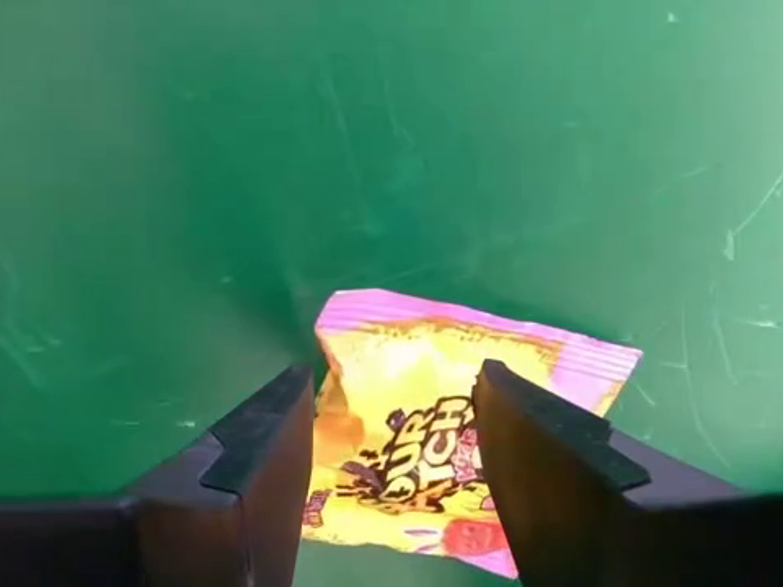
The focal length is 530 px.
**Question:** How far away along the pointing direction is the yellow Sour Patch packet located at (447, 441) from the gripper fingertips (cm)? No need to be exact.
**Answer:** 1

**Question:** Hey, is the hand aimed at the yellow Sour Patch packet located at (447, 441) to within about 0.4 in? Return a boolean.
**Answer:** false

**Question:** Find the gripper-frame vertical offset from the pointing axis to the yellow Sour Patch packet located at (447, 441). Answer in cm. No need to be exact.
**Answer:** down 2

